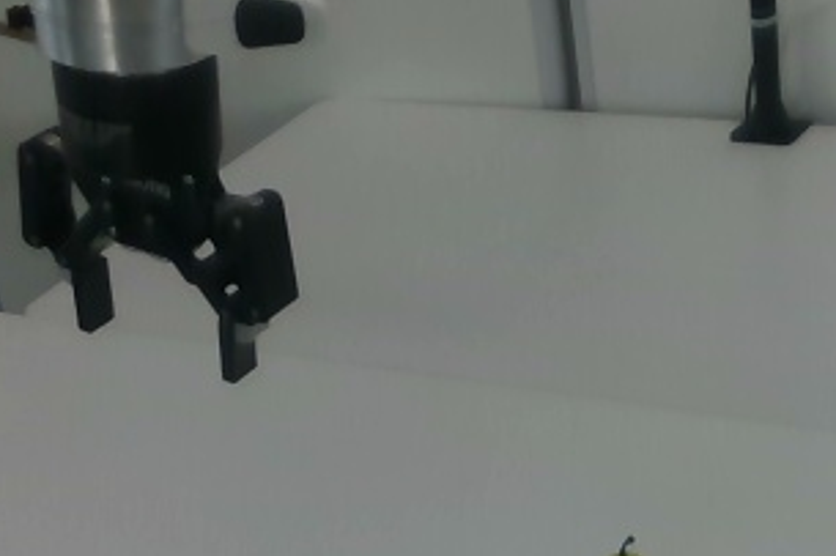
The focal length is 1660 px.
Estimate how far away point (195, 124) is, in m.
0.773
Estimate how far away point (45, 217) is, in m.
0.845
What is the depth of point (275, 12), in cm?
75.0
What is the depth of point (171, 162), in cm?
77.3
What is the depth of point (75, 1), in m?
0.717
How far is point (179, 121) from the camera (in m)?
0.765
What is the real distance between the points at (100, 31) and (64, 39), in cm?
1.9
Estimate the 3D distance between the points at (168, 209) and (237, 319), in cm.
6.2
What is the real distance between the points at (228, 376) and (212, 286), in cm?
5.2
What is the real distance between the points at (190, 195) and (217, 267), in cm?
4.0
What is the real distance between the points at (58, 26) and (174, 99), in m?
0.059
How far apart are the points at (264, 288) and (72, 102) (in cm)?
12.1
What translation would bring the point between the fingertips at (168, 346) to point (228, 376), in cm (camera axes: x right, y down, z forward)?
3.6, 1.7, -2.7
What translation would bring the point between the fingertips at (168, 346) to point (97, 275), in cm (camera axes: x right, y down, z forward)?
-3.7, -3.7, -0.1
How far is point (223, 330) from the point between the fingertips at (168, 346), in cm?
5.7
